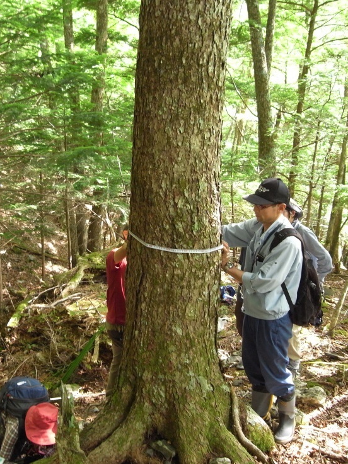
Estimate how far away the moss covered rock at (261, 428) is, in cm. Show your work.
Opposite edges: (245, 414), (275, 447)
Physical size ≈ 36.7 cm
Size in the image = √((275 − 245)² + (447 − 414)²) = 45 px
Focal length ≈ 360 px
Distance = focal length × physical size / size in the image = 360 × 36.7 / 45 = 293.6 cm
